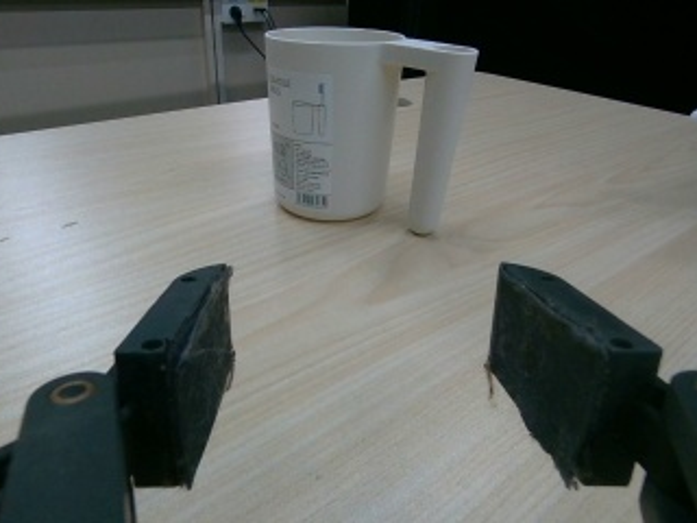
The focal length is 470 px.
The depth at the surface at x=16, y=114 is 1240 mm.
From the look of it, the mug @ x=332, y=120 is 240 mm from the camera.
Going straight from the mug @ x=332, y=120 to the surface at x=597, y=223 covers 179 mm.
